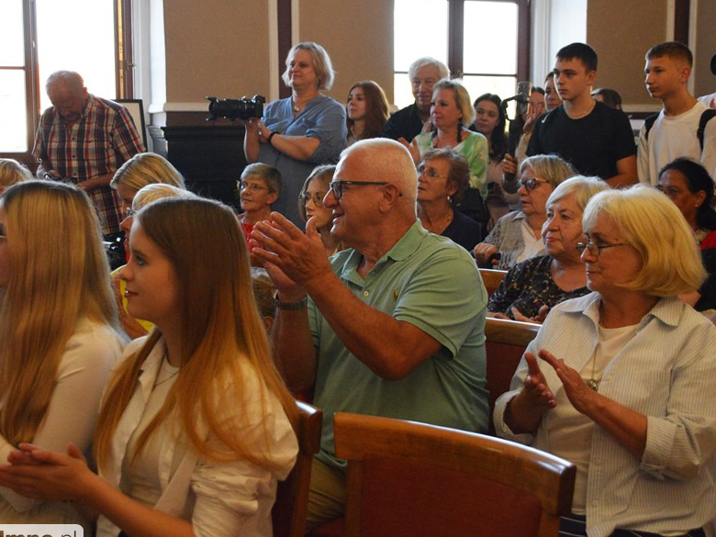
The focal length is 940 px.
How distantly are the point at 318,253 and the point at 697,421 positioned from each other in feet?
2.50

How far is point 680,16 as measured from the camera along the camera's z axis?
684 cm

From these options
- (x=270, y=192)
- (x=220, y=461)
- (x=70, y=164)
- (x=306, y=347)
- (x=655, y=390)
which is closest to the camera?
(x=220, y=461)

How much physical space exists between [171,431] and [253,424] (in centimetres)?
14

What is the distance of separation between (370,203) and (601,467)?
2.48ft

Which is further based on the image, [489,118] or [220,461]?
[489,118]

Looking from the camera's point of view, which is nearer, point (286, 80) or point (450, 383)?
point (450, 383)

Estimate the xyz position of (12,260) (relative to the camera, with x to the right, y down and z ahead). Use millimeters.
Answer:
(-638, -15, 1741)

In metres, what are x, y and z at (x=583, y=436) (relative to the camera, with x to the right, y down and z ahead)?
(0.44, 0.33, 1.82)

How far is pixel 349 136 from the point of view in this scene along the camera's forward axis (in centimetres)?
495

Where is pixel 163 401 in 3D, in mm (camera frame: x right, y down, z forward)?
(-322, 221, 1566)

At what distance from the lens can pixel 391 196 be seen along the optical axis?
82.7 inches

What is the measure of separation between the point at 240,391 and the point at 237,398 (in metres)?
0.01

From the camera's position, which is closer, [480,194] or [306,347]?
[306,347]

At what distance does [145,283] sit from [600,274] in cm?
88

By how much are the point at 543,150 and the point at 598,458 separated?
2.44 m

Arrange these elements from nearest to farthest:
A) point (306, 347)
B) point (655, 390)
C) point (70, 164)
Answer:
point (655, 390) → point (306, 347) → point (70, 164)

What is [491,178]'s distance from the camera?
503 cm

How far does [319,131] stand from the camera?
4387mm

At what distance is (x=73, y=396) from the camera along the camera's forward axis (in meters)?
1.66

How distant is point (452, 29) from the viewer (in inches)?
278

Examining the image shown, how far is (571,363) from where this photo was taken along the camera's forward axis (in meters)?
1.87

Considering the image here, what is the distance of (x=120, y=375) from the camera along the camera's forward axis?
5.33 ft
